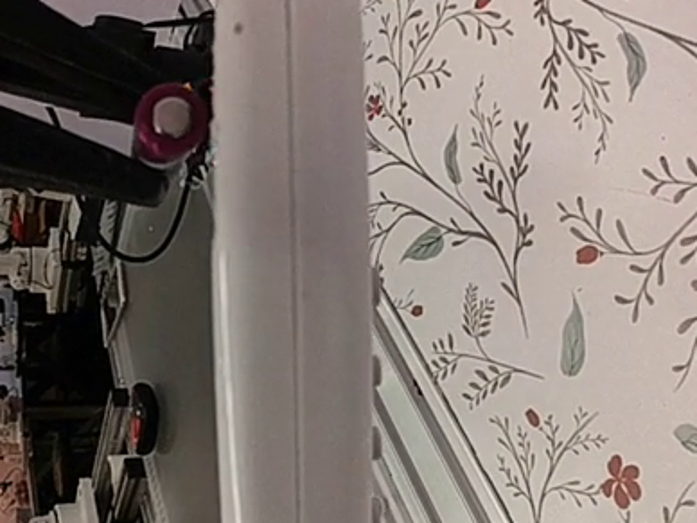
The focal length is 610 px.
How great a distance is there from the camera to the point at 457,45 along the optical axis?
0.289 meters

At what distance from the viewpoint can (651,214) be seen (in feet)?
0.659

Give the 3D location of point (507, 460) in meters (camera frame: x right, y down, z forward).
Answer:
(0.069, 0.085, 0.249)

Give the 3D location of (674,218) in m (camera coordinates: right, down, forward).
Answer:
(0.113, -0.015, 0.193)

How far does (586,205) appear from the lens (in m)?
0.225

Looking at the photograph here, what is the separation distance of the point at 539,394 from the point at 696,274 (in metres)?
0.083

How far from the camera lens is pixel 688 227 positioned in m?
0.188

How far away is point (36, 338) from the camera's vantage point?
11.204ft

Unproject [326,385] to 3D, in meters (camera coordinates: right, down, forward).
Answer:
(-0.002, 0.012, 0.060)

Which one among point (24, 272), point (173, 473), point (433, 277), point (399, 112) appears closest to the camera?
point (433, 277)

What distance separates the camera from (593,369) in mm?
218

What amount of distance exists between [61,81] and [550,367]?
0.204 m

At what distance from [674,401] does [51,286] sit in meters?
1.364

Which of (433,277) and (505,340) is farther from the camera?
(433,277)

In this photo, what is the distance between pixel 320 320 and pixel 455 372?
23.3 cm

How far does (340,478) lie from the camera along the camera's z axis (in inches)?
2.37

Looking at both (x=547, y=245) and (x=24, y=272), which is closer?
(x=547, y=245)

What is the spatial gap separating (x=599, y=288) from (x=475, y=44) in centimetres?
13.2

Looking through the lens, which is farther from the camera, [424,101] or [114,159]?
[424,101]

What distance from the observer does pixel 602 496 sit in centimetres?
20.8

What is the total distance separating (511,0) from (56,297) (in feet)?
4.304

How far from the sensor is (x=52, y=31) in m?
0.087

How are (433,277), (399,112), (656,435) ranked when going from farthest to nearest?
(399,112)
(433,277)
(656,435)
